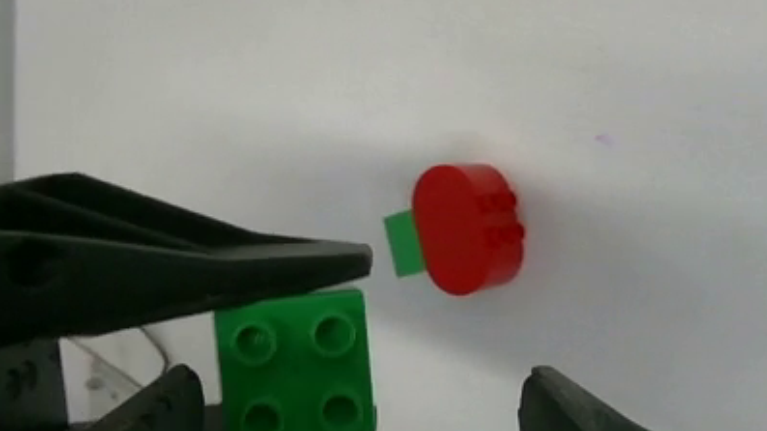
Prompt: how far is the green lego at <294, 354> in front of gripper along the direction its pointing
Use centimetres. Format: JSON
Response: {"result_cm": 0.6}

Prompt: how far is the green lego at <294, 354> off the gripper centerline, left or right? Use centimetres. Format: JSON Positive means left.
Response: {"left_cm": 1.3}

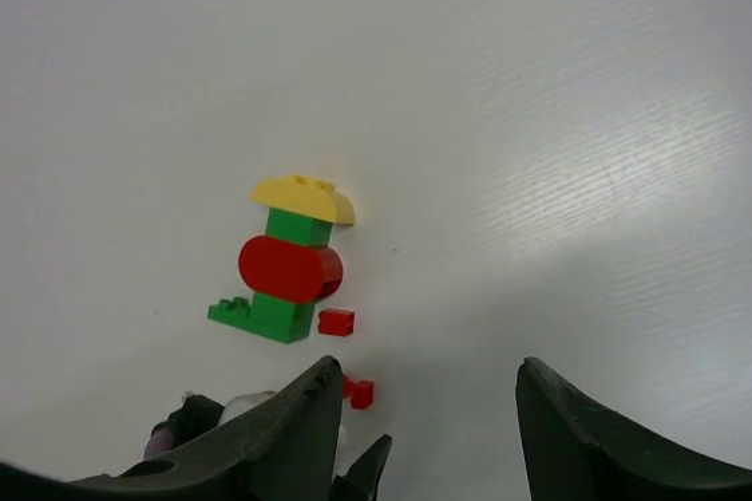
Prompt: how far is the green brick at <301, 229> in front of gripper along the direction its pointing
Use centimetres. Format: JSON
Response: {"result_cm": 16.5}

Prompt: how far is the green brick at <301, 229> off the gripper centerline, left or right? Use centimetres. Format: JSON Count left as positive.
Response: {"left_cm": 8.0}

